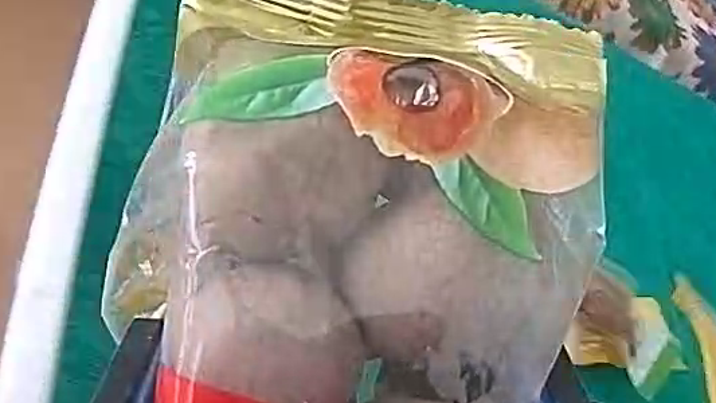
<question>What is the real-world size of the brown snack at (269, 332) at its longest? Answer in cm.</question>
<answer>2.4</answer>
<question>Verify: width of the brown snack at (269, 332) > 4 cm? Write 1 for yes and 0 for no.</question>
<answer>0</answer>
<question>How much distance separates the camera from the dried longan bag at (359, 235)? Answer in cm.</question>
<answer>9.9</answer>
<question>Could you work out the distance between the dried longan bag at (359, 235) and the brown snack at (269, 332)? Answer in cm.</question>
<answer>1.6</answer>
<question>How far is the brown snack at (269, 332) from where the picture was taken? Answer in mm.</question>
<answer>94</answer>
